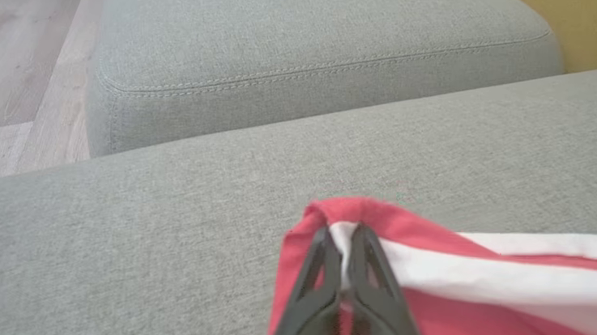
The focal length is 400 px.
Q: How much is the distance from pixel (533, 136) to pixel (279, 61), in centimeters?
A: 25.1
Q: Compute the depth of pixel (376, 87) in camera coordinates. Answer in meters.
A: 0.409
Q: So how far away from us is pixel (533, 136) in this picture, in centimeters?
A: 21.1
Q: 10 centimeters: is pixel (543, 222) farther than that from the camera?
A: Yes
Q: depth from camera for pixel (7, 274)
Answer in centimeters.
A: 16.4
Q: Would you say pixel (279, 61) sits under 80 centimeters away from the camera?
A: Yes
